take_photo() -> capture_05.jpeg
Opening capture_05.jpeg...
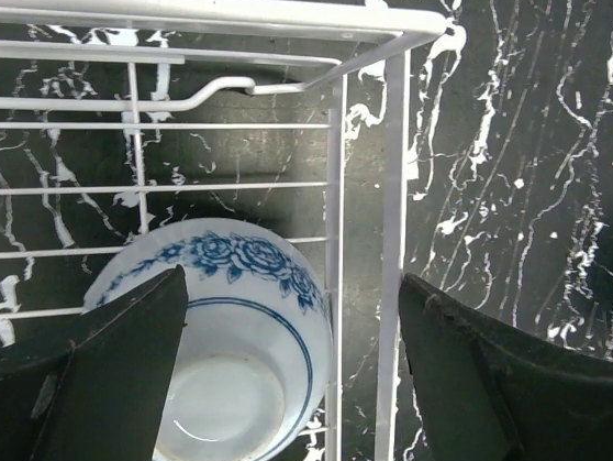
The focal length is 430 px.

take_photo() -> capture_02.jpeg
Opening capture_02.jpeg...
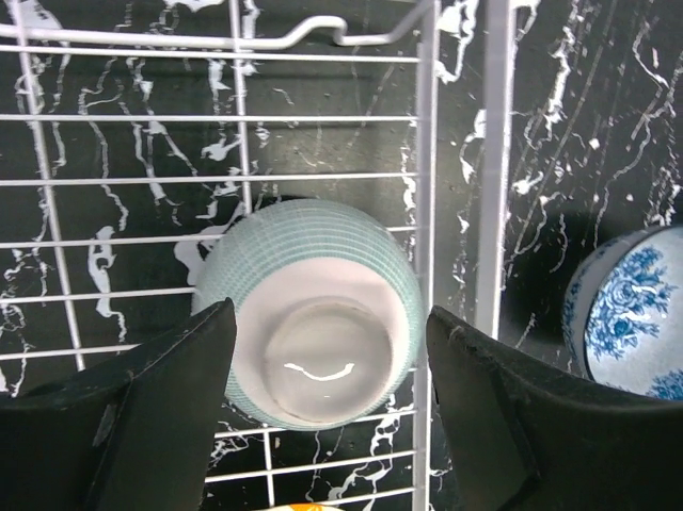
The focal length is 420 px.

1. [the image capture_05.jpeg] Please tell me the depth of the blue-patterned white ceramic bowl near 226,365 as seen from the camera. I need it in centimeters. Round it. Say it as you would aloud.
Fifteen centimetres
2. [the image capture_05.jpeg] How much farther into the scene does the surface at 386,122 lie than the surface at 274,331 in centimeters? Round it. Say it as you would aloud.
Nine centimetres
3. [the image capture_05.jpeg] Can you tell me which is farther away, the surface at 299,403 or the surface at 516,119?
The surface at 516,119
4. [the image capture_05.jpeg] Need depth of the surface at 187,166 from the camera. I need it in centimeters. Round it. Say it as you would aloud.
Twenty-three centimetres
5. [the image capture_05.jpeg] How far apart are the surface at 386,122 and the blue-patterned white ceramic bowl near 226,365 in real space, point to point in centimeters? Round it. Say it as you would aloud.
Sixteen centimetres
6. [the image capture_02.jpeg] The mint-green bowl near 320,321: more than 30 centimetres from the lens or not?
No
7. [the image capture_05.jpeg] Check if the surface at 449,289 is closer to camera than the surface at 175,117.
No
